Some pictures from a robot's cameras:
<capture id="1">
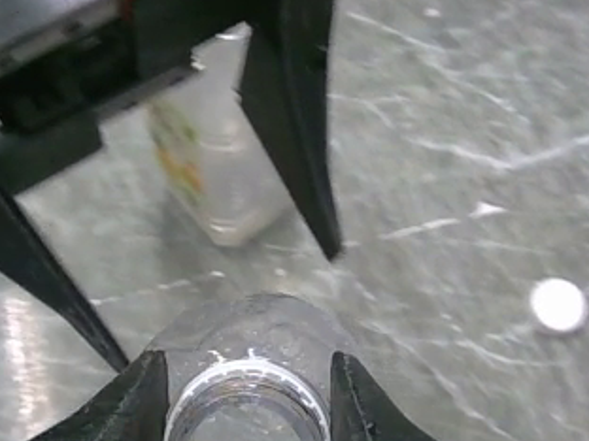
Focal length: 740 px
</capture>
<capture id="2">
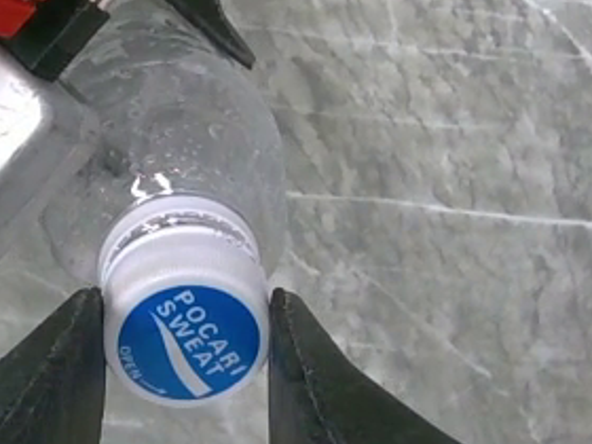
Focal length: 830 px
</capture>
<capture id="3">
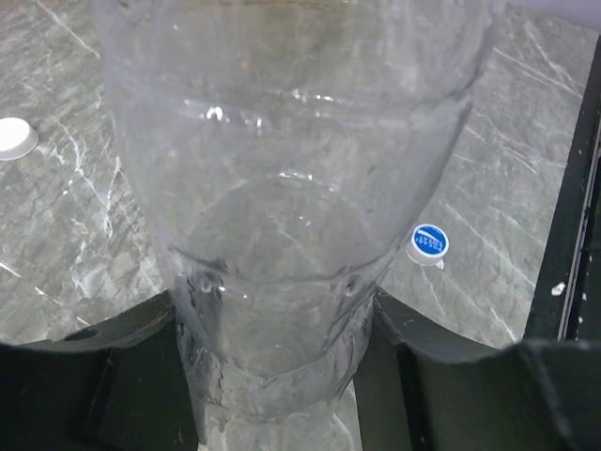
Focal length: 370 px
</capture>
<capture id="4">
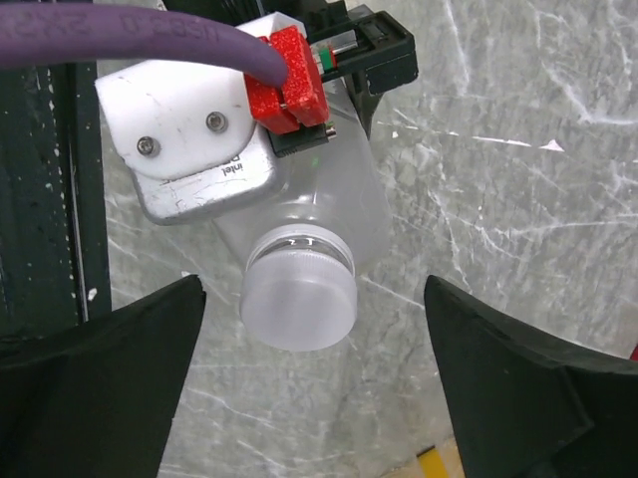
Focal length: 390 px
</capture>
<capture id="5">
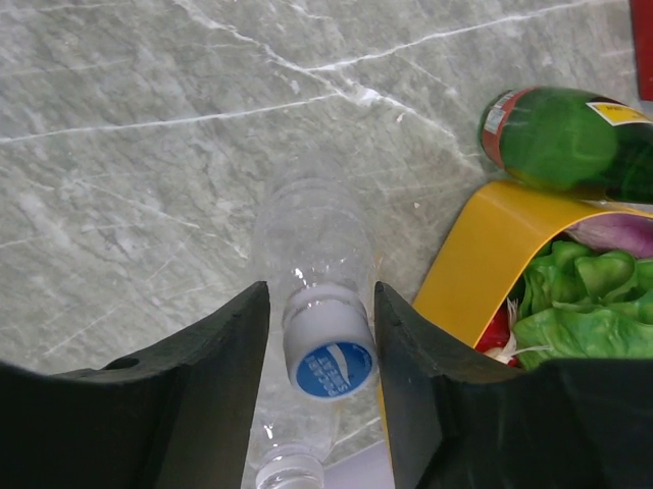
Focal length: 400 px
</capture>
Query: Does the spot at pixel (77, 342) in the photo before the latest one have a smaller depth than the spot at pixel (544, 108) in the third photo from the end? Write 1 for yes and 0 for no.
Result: 1
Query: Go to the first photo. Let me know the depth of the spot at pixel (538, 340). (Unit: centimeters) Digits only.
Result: 52.3
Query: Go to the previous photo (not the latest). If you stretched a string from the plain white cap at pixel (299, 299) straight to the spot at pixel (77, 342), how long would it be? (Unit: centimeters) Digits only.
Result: 6.1
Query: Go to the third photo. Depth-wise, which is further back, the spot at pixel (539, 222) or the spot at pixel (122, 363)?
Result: spot at pixel (539, 222)
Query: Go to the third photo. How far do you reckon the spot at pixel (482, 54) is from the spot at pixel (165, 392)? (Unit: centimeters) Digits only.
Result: 47.1
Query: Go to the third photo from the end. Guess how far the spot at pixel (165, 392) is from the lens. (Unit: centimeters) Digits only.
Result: 8.8
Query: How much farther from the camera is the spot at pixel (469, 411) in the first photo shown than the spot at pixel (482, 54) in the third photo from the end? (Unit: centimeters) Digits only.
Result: 8.5
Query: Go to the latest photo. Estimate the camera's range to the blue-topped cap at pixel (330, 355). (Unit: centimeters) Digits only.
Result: 11.6
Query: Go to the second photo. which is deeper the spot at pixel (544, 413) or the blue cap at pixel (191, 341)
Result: spot at pixel (544, 413)
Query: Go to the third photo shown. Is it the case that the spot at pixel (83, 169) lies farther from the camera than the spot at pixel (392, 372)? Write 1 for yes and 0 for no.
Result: 1
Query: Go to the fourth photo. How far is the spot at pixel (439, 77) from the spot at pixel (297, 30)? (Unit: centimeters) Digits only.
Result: 29.6
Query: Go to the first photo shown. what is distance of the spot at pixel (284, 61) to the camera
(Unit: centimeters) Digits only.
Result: 22.9
